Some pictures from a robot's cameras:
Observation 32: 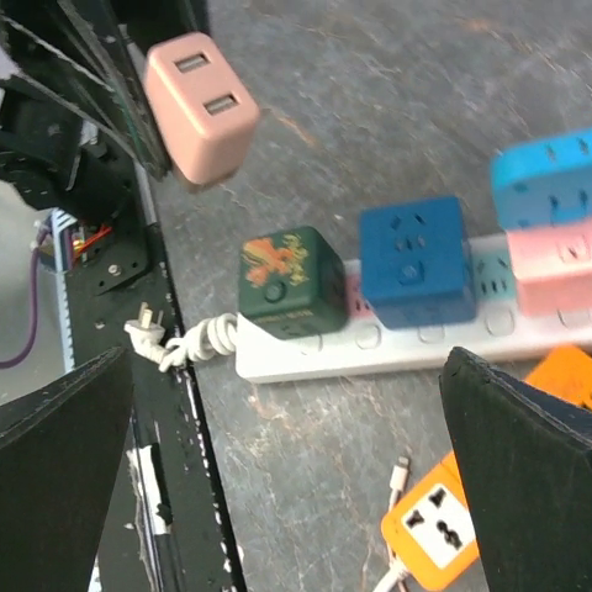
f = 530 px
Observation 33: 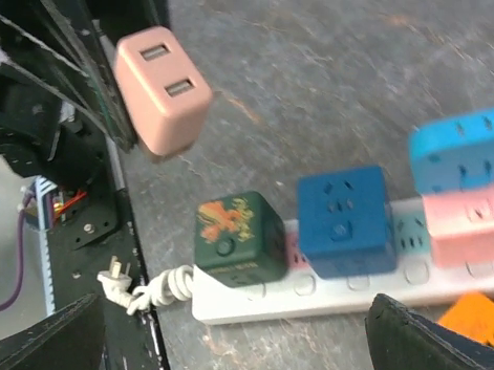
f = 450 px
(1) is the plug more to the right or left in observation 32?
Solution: left
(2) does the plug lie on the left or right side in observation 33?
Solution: left
